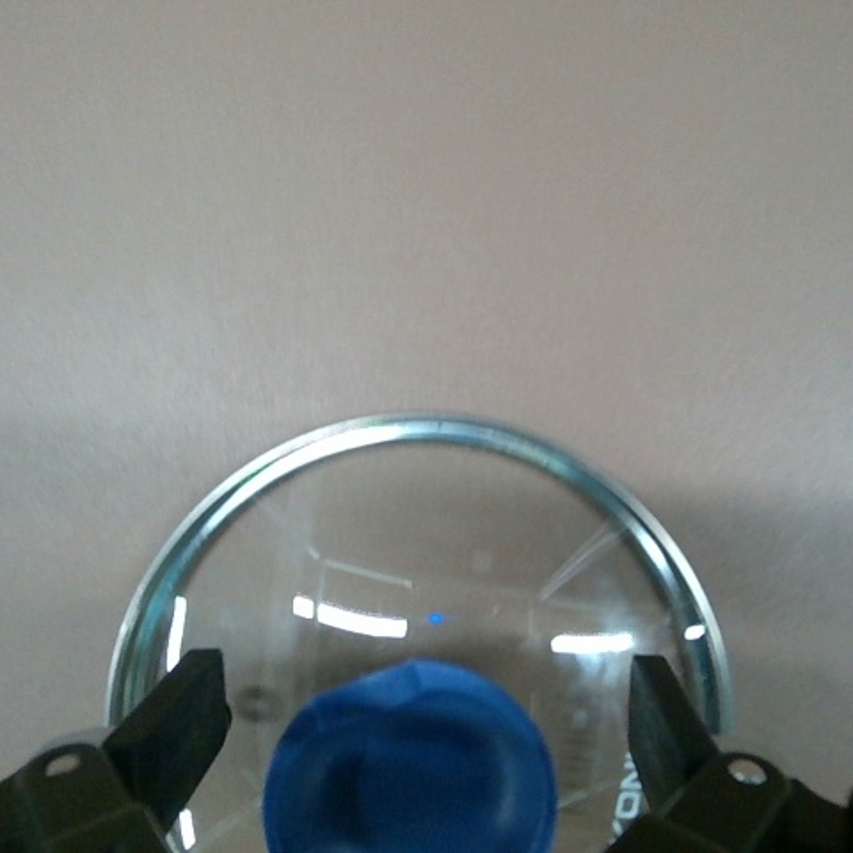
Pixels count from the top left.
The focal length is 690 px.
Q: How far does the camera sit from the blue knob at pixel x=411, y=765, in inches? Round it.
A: approximately 6 inches
